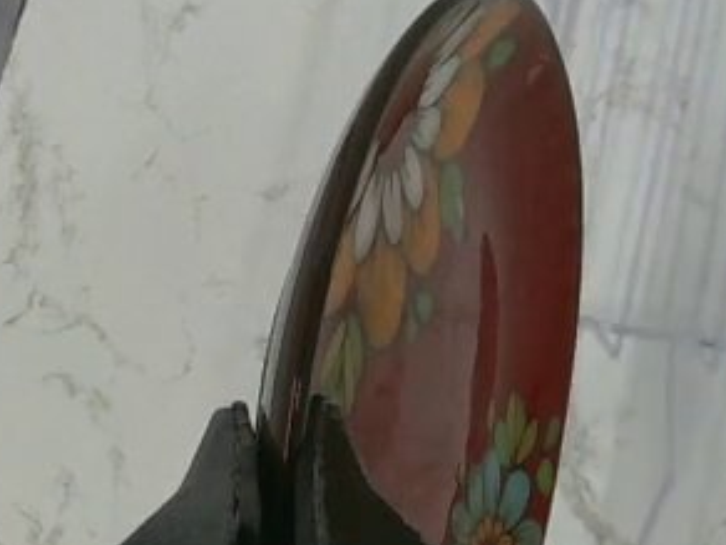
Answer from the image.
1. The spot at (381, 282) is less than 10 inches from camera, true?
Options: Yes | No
Yes
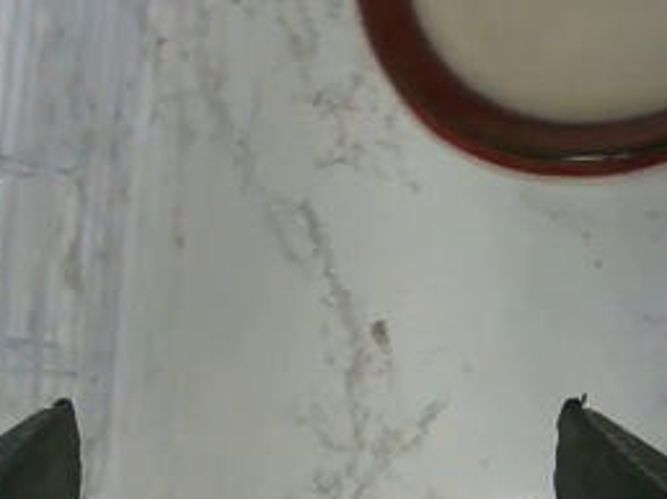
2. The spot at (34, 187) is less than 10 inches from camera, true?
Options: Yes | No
No
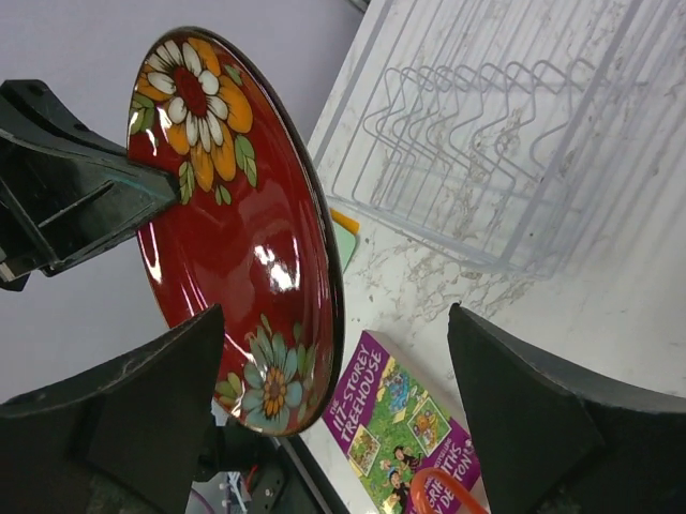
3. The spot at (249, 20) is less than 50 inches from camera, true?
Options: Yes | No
Yes
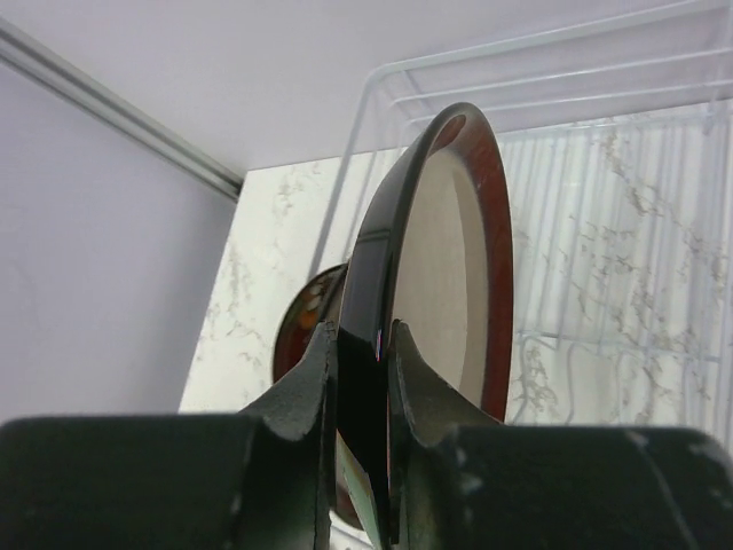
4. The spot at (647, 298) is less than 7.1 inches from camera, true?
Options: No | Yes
No
